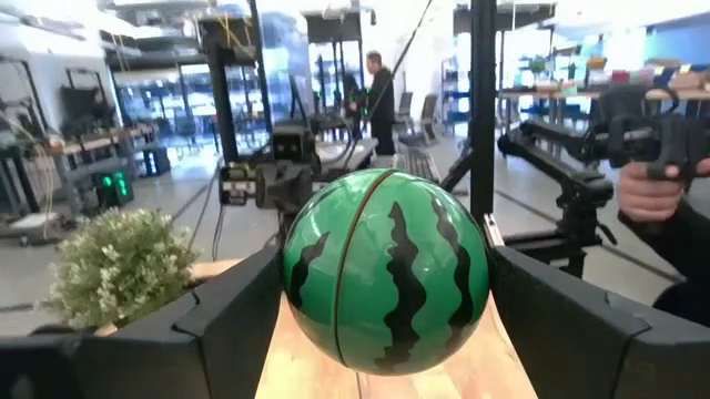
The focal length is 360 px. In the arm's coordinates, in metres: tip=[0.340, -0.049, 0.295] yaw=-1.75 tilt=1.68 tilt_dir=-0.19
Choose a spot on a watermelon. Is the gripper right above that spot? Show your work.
Watermelon: at (386, 269)
Spot straight below the gripper: (390, 265)
Gap right in the image ≈ -0.002 m
Gap up in the image ≈ -0.023 m
Image right, in the arm's axes = (cos(yaw), sin(yaw)) = (cos(-1.75), sin(-1.75)) = (-0.178, -0.984)
Image up, in the arm's axes = (-sin(yaw), cos(yaw)) = (0.984, -0.178)
Move = gap right × image right + gap up × image up = -0.002 × (-0.178, -0.984) + (-0.023) × (0.984, -0.178) = (-0.022, 0.006) m
Target = tip + move = (0.340, -0.049) + (-0.022, 0.006) = (0.318, -0.043) m
Distance to move = √((-0.022)² + 0.006²) = 0.023 m
Lined up (within 0.02 m)? 0.023 ≥ 0.02, so no
